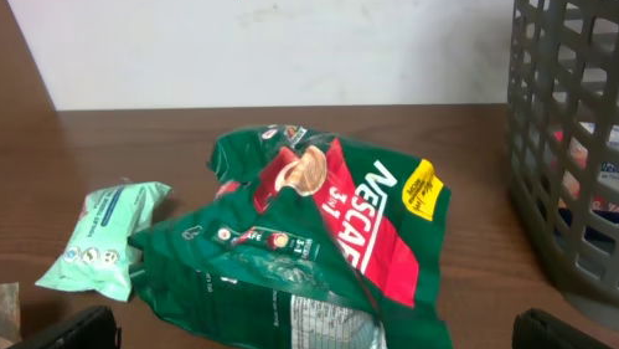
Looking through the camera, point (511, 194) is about 40.0 centimeters away.
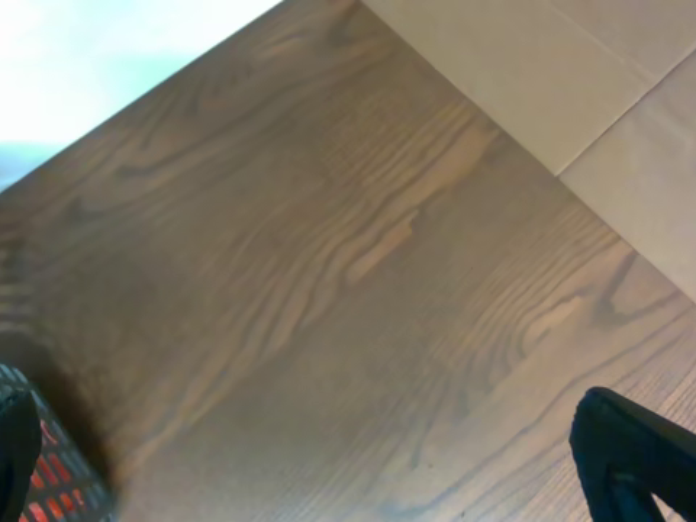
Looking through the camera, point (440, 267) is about 53.4 centimeters away.
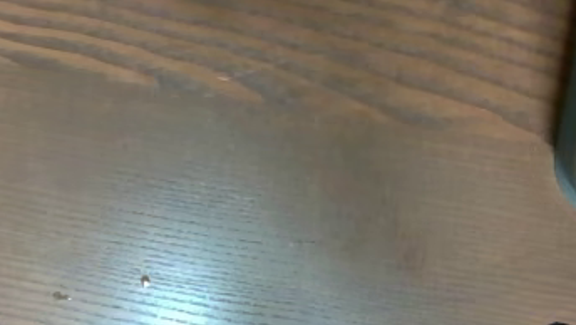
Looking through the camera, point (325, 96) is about 30.6 centimeters away.
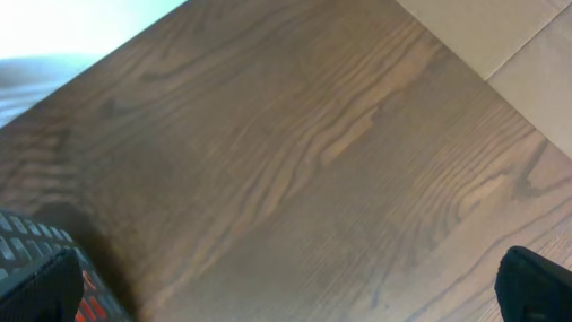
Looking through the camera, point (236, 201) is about 51.1 centimeters away.
